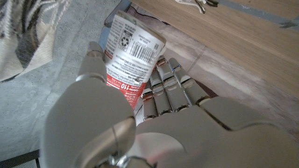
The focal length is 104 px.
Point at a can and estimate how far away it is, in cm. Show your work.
Pixel: (131, 52)
Edges: (105, 46), (151, 71)
Size in pixels = √((151 − 105)² + (71 − 46)²) = 52 px
True size ≈ 5.1 cm
Distance = focal length × true size ÷ size in pixels = 104 × 5.1 ÷ 52 = 10.2 cm
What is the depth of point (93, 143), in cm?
3.8
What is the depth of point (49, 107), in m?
0.870
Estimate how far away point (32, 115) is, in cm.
81.1
